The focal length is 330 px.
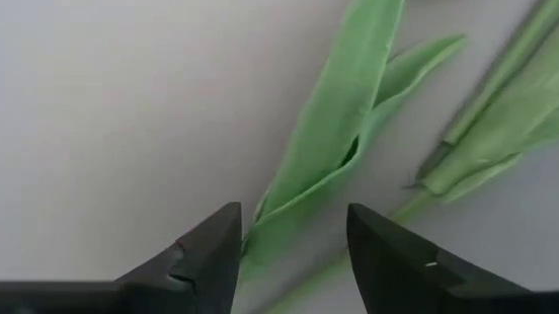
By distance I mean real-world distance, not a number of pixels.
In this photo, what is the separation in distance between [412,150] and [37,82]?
13.0 centimetres

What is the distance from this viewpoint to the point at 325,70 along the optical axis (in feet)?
0.332

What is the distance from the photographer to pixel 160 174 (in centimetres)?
11.6

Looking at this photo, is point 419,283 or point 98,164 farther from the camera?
point 98,164

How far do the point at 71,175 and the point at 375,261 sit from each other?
10.9 cm

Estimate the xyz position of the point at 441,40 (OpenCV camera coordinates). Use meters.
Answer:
(0.049, -0.036, 0.102)

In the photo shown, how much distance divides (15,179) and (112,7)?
7.5 cm

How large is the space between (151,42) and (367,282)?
3.87 inches

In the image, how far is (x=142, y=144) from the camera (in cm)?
11.4

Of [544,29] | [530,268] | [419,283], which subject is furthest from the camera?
[530,268]

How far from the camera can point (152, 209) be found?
0.120m

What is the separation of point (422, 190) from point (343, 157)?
0.103ft

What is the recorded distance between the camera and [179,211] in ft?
0.393

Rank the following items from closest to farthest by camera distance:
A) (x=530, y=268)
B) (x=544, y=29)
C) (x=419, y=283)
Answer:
(x=419, y=283)
(x=544, y=29)
(x=530, y=268)

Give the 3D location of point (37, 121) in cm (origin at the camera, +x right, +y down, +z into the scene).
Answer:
(-8.7, -1.3, 11.3)

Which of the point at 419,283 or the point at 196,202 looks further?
the point at 196,202

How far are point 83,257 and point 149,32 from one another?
0.298 ft

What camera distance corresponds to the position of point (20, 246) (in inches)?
4.97

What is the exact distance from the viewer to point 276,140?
11.2 centimetres

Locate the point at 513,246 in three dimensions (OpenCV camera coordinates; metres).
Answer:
(0.083, 0.032, 0.119)

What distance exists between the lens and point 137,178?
0.117 m

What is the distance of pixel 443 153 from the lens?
0.111 m

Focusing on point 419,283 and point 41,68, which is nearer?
point 419,283
